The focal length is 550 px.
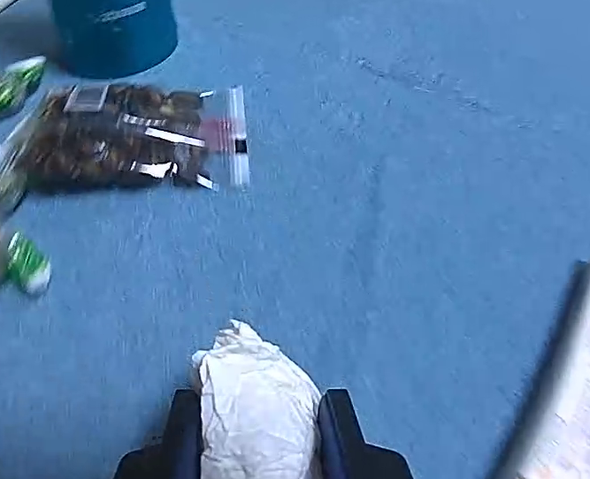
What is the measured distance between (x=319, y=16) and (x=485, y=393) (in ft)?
0.730

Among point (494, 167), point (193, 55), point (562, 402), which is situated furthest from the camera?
point (193, 55)

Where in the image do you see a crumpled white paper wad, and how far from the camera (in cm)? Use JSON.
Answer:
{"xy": [256, 456], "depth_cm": 9.8}

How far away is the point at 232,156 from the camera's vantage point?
0.214 m

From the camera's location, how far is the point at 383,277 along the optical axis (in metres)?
0.179

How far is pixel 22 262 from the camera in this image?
0.170 metres

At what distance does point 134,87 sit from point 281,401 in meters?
0.167

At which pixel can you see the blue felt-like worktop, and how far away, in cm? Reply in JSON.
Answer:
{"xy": [432, 85], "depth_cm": 24.8}

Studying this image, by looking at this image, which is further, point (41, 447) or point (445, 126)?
point (445, 126)

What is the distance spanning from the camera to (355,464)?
0.288ft

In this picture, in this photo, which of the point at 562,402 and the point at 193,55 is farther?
the point at 193,55

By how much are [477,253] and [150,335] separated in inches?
4.53

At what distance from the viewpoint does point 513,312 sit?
0.562 feet

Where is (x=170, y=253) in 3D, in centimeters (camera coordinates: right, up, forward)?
(-4.3, -0.5, 18.3)

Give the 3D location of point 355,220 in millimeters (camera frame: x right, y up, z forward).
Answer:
(22, 7, 194)

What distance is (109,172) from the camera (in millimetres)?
198

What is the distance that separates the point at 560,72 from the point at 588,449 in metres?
0.216

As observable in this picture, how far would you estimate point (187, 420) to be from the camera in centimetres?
10.0

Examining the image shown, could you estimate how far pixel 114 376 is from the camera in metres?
0.154
